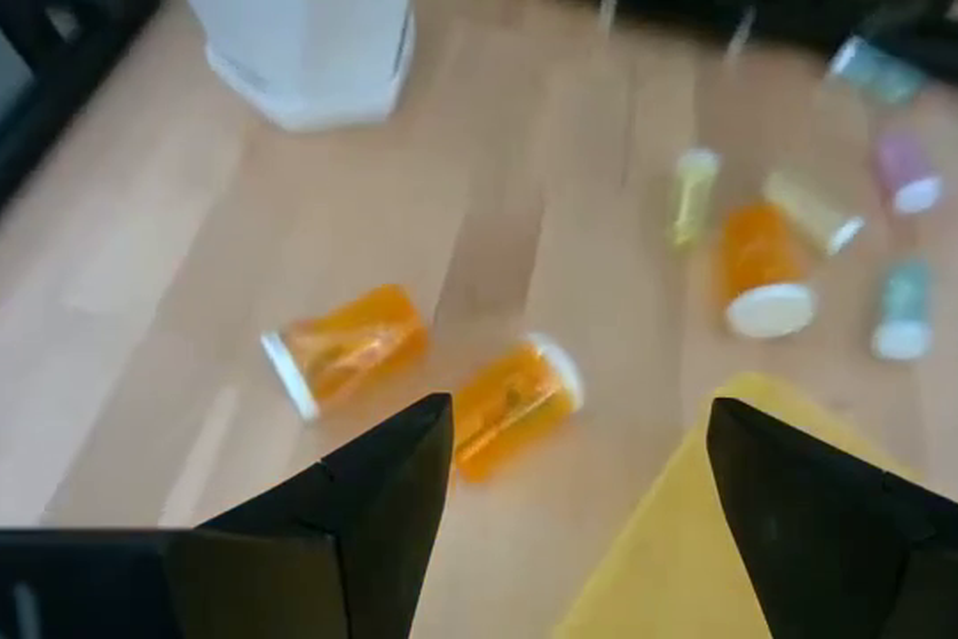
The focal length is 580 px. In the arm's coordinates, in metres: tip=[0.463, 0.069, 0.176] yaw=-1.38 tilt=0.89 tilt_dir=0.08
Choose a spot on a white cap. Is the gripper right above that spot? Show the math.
White cap: at (769, 313)
Going straight down, the gripper lands at: (505, 567)
Error right in the picture ≈ 0.140 m
Error up in the picture ≈ 0.127 m
Picture right, in the arm's axes = (cos(yaw), sin(yaw)) = (cos(-1.38), sin(-1.38)) = (0.190, -0.982)
Picture up, in the arm's axes = (-sin(yaw), cos(yaw)) = (0.982, 0.190)
Move = error right · picture right + error up · picture up = 0.140 · (0.190, -0.982) + 0.127 · (0.982, 0.190) = (0.151, -0.113) m
New position = tip + move = (0.463, 0.069) + (0.151, -0.113) = (0.614, -0.044) m
Length of the move = √(0.151² + (-0.113)²) = 0.189 m
Lined up (within 0.02 m)? 0.189 ≥ 0.02, so no
